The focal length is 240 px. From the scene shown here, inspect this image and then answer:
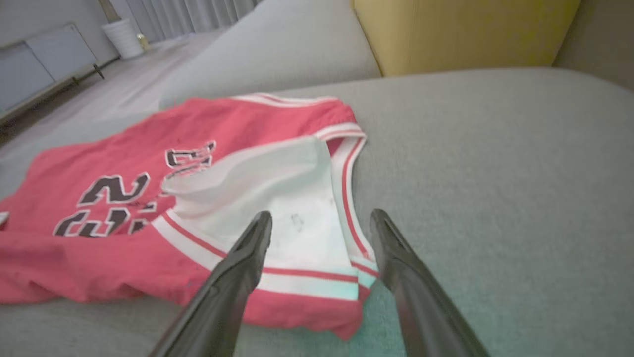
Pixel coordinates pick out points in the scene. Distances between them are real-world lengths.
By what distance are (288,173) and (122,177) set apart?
203 mm

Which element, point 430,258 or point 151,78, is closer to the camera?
point 430,258

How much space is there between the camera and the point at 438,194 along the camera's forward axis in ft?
0.620

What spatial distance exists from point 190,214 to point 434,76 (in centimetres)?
37.3

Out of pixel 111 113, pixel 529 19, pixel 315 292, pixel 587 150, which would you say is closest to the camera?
pixel 315 292

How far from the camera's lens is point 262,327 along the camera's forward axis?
14.6 cm

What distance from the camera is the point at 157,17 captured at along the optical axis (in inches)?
126.15

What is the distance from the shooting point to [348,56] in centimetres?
56.2

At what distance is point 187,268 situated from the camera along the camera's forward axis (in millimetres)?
157

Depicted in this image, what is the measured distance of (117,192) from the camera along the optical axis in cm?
24.5

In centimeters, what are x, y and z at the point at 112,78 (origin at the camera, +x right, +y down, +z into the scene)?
(-197.0, -115.5, 226.9)

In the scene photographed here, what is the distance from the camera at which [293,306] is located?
13.4 cm

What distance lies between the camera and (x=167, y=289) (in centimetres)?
14.5

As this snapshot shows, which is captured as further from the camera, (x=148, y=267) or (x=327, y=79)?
(x=327, y=79)

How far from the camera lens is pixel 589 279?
136mm

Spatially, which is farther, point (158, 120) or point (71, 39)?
point (71, 39)

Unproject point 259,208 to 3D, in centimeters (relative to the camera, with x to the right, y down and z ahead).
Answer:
(-4.2, 0.7, 18.0)

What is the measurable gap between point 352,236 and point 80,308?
0.207 metres

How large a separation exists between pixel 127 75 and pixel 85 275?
9.690 ft

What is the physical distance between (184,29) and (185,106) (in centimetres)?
413.2

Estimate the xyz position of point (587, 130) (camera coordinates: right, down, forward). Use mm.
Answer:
(259, -65, 220)

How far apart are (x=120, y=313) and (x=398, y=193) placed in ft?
0.729

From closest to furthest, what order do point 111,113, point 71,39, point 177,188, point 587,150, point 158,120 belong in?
point 177,188 < point 587,150 < point 158,120 < point 111,113 < point 71,39
